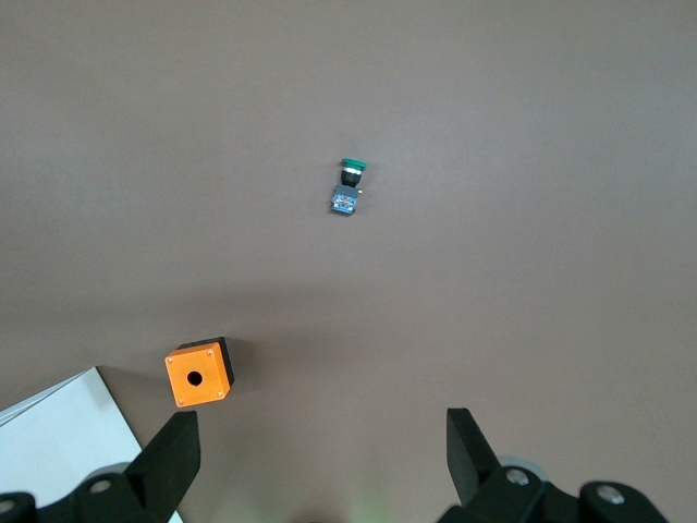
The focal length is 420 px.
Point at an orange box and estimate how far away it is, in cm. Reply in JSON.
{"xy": [199, 369], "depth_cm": 61.0}
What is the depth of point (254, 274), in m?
0.659
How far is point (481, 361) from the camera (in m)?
0.686
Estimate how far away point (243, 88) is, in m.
0.625
